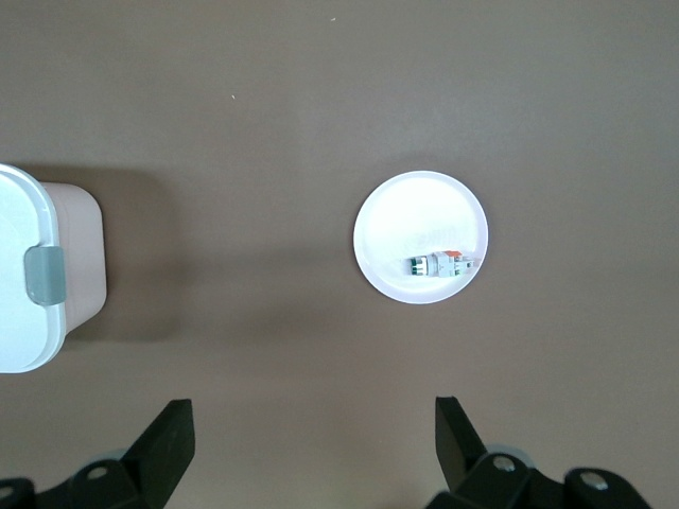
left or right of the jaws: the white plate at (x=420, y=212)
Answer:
right
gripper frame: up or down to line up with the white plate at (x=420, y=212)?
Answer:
up
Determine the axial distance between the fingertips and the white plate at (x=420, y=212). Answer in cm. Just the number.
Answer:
42.0
